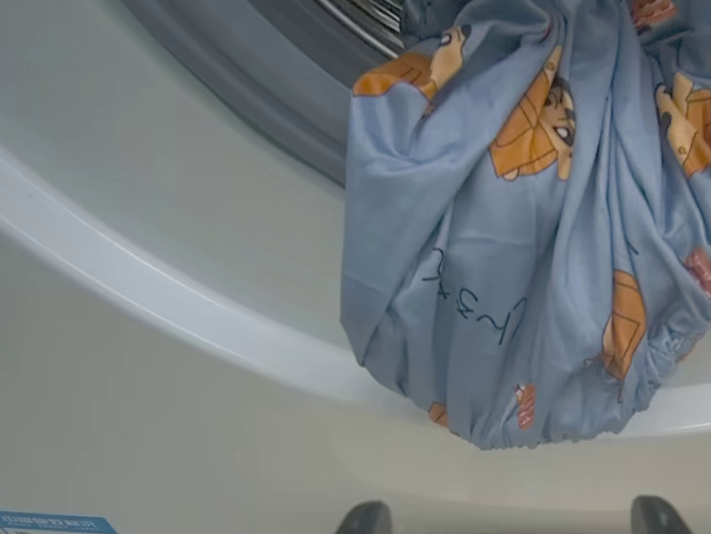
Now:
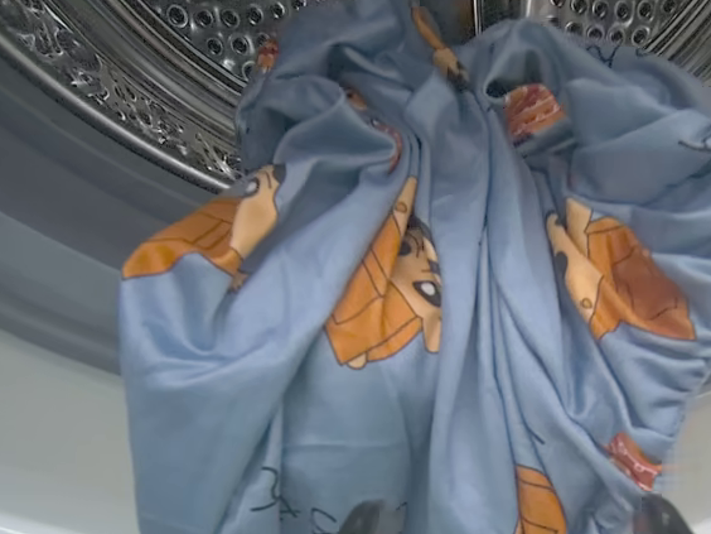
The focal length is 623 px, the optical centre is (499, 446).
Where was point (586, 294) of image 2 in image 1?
[683, 144]
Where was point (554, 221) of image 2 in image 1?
[662, 90]
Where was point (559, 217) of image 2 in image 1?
[666, 88]
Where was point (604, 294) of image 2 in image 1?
[696, 144]
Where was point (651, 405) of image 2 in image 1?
out of view
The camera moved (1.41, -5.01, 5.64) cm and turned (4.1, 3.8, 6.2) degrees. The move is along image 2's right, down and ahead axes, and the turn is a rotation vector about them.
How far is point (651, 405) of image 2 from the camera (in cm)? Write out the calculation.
Same point in image 1: out of view, so can't triangulate
Depth ≈ 13.5 cm
